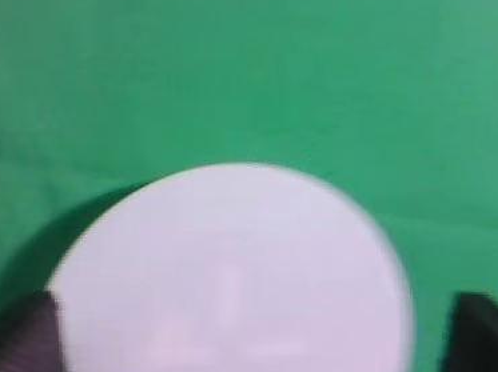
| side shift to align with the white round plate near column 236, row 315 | Left: 6 millimeters |
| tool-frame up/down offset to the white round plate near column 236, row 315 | Down: 50 millimeters |
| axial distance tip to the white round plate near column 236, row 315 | 84 millimeters |
